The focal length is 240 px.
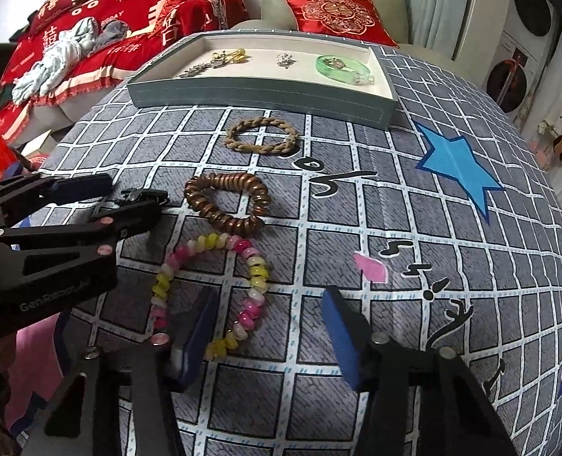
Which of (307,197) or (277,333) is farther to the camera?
(307,197)

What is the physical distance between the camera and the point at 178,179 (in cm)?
16.7

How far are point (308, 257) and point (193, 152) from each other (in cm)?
12.6

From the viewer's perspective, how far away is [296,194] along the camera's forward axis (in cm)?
16.1

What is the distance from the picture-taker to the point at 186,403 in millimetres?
92

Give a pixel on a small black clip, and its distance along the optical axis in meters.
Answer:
[141, 195], 0.143 meters

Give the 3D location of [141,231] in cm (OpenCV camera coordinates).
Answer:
(-8.3, 0.2, 12.8)

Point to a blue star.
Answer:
[456,163]

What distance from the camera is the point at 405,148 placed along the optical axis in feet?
0.646

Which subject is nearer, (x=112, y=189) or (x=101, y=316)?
(x=101, y=316)

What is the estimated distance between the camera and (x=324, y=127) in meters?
0.204

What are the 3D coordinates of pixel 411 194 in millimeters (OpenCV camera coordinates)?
(101, -26, 167)

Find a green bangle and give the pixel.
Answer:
(341,65)

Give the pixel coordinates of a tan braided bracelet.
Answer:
[262, 135]

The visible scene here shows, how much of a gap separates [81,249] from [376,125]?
24.3 centimetres

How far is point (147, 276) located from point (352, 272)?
120 mm

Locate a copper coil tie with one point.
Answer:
(227, 203)

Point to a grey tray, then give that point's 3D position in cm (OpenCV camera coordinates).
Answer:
(259, 94), at (-1.9, -12.5, 20.2)

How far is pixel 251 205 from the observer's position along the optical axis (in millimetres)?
155

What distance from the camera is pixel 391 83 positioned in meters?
0.211

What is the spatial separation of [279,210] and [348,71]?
0.222 m

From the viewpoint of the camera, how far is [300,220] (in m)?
0.150

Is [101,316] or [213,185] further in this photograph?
[213,185]
